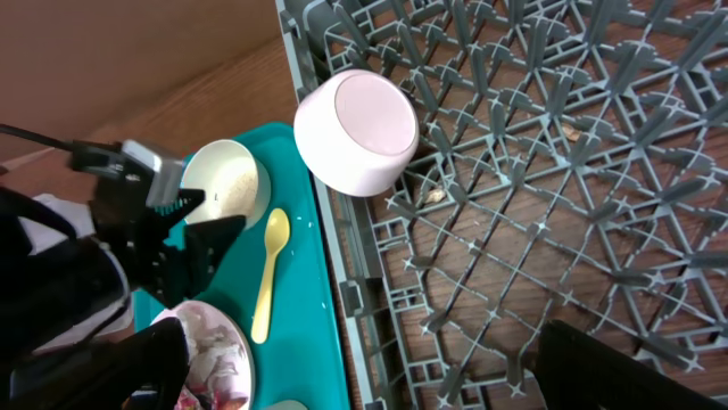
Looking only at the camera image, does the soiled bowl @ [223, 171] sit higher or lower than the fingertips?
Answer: higher
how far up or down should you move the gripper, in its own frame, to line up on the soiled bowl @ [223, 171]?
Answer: down by 0.092 m
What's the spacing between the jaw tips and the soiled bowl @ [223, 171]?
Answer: 0.435 m
